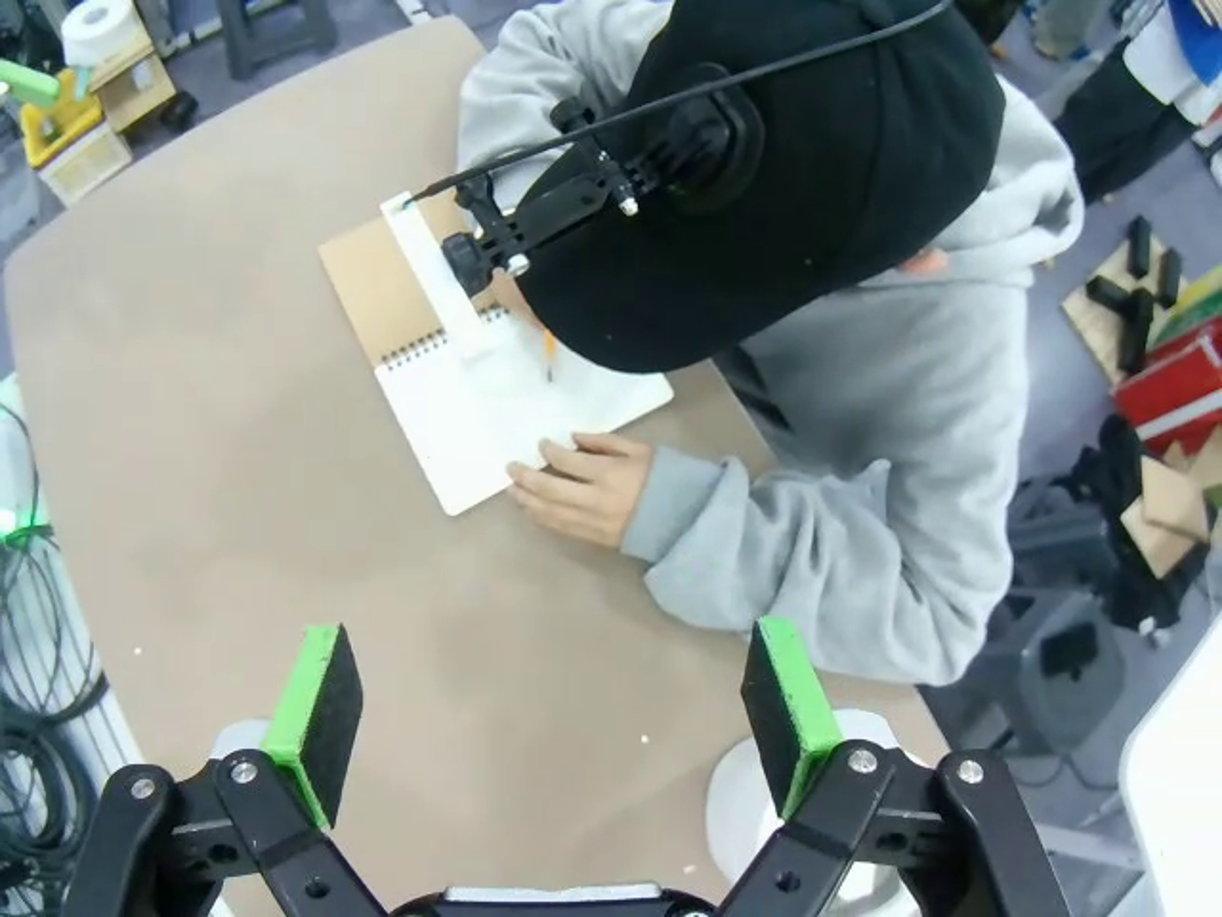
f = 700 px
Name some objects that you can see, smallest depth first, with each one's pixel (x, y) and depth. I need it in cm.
white spiral notebook: [464, 415], 55.1 cm
black cable: [86, 696], 57.2 cm
black cable: [42, 585], 59.5 cm
red box: [1179, 396], 141.2 cm
black stool: [316, 27], 156.2 cm

